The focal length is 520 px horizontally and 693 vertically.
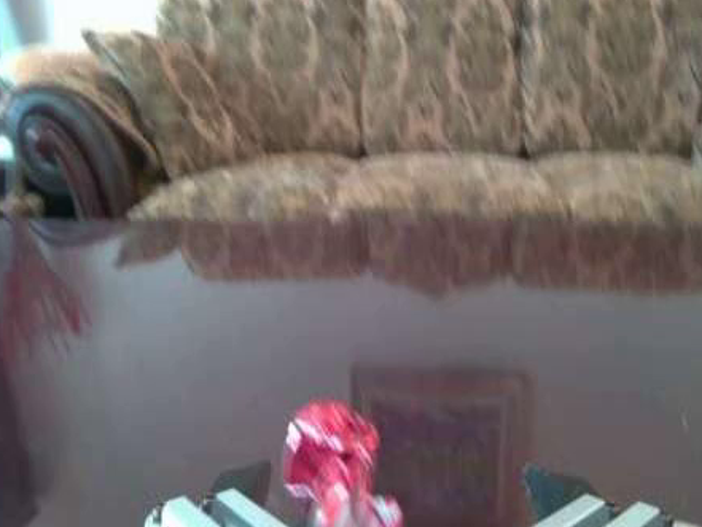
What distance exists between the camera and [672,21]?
1606 millimetres

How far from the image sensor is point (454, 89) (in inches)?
68.38

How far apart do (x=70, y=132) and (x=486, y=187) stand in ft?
3.46

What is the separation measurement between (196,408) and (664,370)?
40.2cm

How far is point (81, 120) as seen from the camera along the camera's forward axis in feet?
4.44

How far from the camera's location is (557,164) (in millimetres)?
1554

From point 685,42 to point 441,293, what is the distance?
4.823ft

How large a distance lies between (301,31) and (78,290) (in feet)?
4.33

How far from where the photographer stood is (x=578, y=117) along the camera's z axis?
1.66m

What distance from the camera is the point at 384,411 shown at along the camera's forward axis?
15.83 inches

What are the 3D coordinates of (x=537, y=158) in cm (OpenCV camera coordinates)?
(60.6, -25.4, 168.4)

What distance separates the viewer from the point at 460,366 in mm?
459

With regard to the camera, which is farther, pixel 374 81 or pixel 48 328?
pixel 374 81

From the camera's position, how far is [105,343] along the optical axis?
517 millimetres

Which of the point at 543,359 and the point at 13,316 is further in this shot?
the point at 13,316

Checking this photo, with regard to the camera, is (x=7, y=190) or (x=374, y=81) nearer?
(x=7, y=190)

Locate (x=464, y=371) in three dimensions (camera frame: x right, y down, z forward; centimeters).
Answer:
(10.0, 7.2, 45.1)
